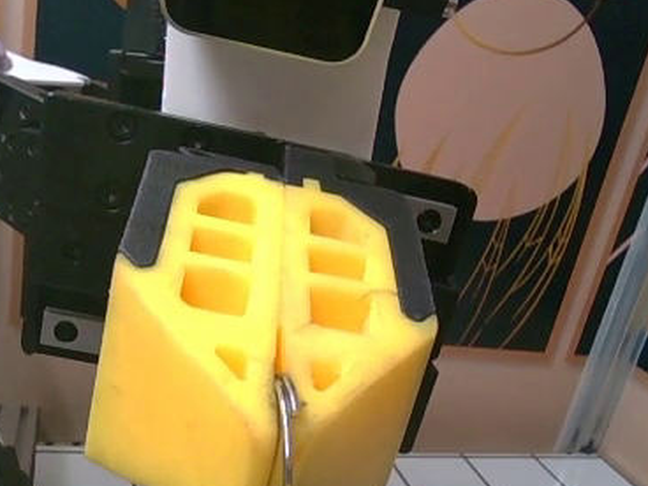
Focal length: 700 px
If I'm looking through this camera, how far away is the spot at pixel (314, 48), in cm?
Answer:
14.5 centimetres
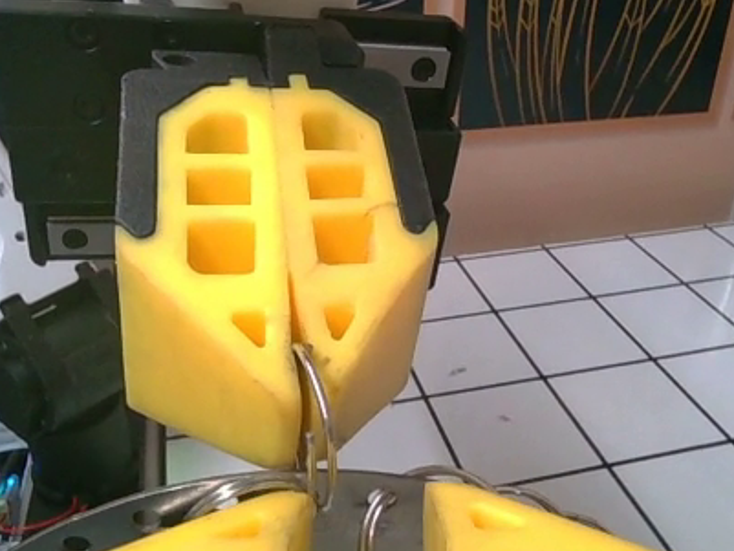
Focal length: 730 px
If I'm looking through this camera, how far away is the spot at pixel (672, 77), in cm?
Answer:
80.6 centimetres
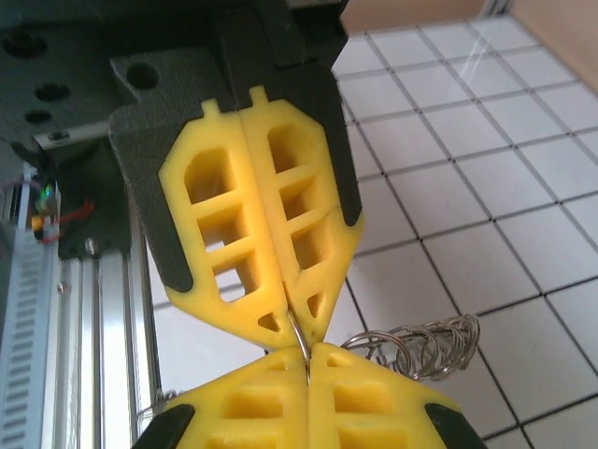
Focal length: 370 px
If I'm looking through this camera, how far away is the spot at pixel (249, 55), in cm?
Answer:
7.8 centimetres
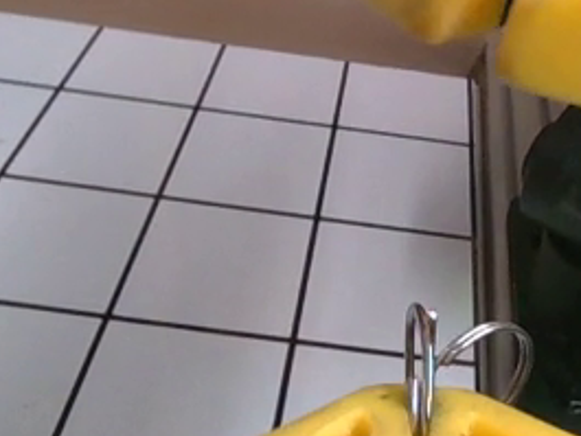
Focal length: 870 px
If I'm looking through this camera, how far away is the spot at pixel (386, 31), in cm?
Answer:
73.6 centimetres
